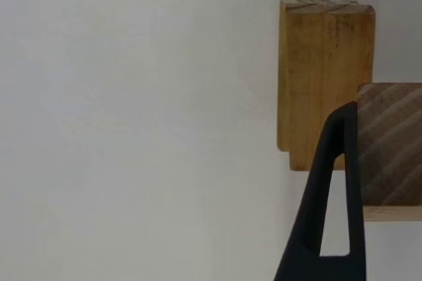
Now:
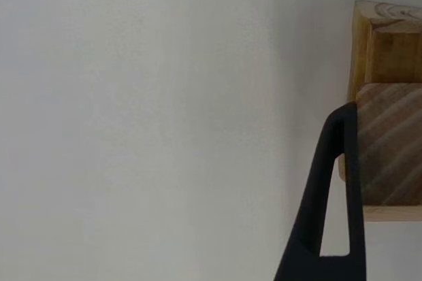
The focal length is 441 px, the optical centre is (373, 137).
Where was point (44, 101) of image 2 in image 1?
[6, 91]
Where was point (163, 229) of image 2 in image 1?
[124, 209]
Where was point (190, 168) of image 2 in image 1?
[145, 150]
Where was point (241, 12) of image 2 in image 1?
[181, 5]
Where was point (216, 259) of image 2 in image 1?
[176, 236]
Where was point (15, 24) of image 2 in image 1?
out of view
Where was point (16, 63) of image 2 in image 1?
out of view
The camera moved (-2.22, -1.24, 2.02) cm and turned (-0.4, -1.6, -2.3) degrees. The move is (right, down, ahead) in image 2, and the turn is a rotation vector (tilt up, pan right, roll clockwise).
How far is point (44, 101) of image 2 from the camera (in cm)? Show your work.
Same point in image 1: (6, 91)
Lens distortion: too large to triangulate
Estimated depth: about 16.4 cm
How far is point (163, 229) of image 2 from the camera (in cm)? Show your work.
Same point in image 1: (124, 209)
Lens distortion: small
Corrected for the turn = (124, 209) rotated by (0.4, 1.6, 2.3) degrees = (138, 195)
Shift in y = 195 - 229 = -34 px
Pixels from centre = 195 - 137 = 58 px
Depth = (focal length * move down - pixels from centre * move ahead) / shift = (441 * (-1.24) - 58 * 2.02) / (-34) = (-546.84 - 117.16) / (-34) = -664 / (-34) = 19.5 cm
